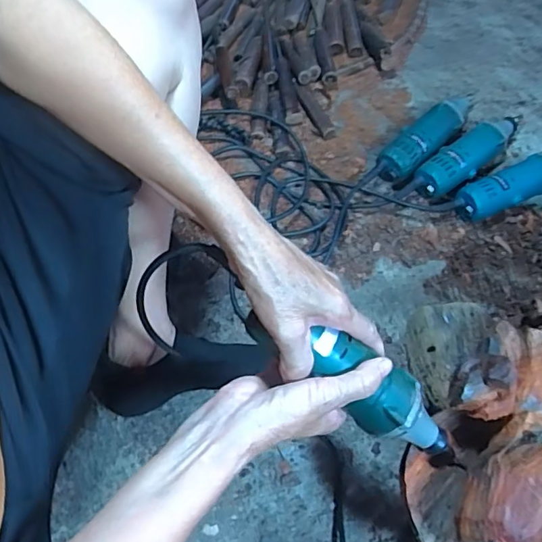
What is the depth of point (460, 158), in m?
0.742
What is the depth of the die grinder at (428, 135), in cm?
77.9
